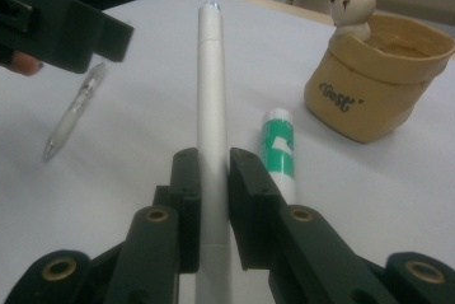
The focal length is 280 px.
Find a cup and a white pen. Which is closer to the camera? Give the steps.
Cup: at (375, 73), depth ≈ 19.0 cm
White pen: at (69, 121), depth ≈ 24.7 cm
Depths: 19.0 < 24.7
Closer to the camera: cup
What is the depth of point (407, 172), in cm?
20.9
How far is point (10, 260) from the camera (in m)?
0.166
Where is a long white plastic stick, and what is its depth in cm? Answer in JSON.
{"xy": [212, 197], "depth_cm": 8.6}
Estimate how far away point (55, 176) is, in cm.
21.1
